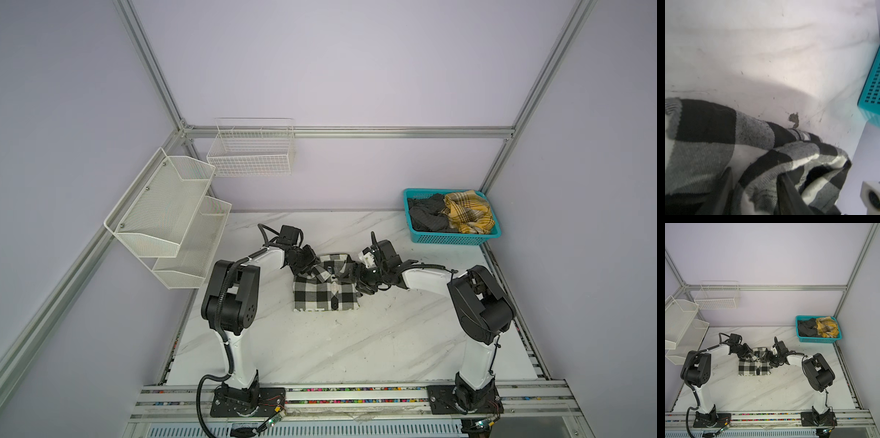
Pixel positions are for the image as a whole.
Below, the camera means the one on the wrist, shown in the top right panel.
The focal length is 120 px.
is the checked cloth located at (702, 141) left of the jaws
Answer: Yes.
